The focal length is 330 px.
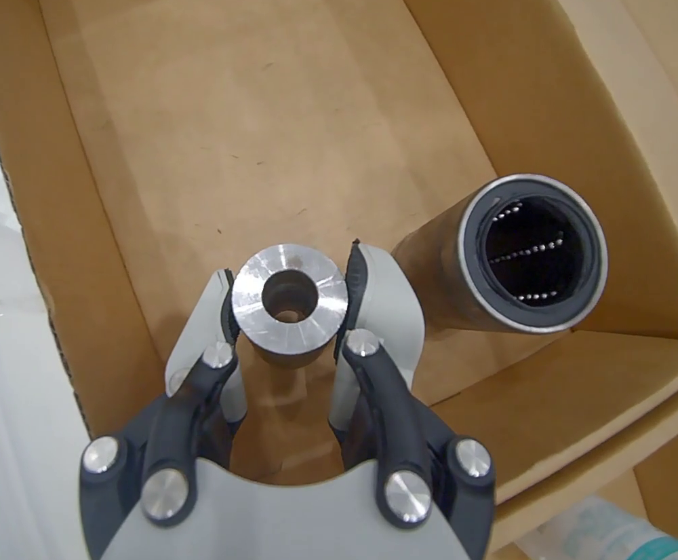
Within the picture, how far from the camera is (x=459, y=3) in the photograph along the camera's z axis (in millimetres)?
158

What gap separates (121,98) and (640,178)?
9.49 inches

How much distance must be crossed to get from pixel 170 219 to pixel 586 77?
0.629 feet

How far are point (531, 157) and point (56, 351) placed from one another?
211 millimetres

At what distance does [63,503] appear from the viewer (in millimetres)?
137

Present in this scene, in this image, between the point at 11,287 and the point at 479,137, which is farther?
the point at 479,137

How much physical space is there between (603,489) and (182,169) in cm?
28.2

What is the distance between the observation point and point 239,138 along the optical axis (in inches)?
6.44

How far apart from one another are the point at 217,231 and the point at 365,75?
0.119 m

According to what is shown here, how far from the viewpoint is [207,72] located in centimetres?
16.3

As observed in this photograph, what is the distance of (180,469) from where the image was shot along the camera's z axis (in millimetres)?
58

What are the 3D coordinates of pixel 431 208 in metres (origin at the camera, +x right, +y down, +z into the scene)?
(0.048, -0.038, 0.177)

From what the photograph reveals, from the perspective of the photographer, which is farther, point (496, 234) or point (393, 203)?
point (393, 203)

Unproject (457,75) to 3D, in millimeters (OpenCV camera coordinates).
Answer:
(65, -113, 179)

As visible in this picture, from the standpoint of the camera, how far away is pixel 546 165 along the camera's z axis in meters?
0.159

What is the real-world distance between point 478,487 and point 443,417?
0.302 feet

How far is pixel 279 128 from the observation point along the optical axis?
6.60 inches

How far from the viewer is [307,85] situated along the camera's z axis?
0.172 m

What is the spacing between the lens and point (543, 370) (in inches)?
6.21

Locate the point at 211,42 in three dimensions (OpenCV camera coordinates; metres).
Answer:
(-0.071, -0.133, 0.165)

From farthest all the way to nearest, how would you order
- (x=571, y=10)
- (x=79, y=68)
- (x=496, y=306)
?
(x=79, y=68), (x=571, y=10), (x=496, y=306)

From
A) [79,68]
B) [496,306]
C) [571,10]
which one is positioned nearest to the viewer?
[496,306]

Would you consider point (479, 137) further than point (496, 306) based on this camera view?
Yes
